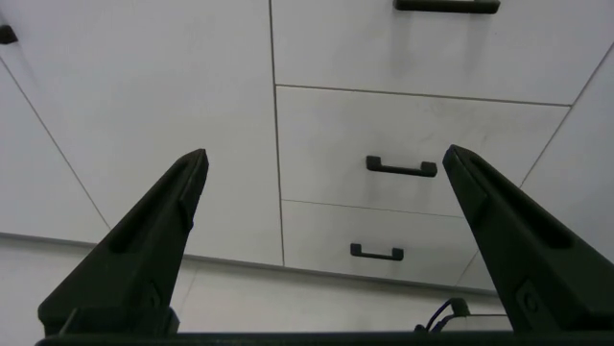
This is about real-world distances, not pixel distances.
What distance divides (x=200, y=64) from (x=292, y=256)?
400 millimetres

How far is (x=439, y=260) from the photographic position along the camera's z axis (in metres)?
0.598

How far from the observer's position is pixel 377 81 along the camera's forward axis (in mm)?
382

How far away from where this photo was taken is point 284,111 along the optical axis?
1.389 ft

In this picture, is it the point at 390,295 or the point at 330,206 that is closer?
the point at 330,206

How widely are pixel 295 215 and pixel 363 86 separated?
26.1 centimetres

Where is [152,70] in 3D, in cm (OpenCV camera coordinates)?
(-20.3, -14.1, 40.7)

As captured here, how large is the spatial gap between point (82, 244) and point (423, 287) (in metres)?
0.853

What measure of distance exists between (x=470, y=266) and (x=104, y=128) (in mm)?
682

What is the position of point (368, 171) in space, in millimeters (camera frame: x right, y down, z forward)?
(92, -11, 474)

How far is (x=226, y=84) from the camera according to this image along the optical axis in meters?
0.407

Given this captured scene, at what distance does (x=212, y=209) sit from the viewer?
0.571 meters

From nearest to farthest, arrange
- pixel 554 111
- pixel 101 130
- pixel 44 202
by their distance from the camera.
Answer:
pixel 554 111, pixel 101 130, pixel 44 202

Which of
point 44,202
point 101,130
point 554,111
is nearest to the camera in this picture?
point 554,111

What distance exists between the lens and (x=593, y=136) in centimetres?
39.9

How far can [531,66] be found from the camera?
34.9 centimetres

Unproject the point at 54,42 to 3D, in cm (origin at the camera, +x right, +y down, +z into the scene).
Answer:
(-32.4, -17.4, 39.9)

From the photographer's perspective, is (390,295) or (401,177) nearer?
(401,177)

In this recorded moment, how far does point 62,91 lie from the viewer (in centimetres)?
44.6

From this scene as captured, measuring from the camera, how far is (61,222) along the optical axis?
669 mm

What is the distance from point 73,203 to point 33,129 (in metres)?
0.173

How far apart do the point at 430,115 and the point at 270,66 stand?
21.2cm
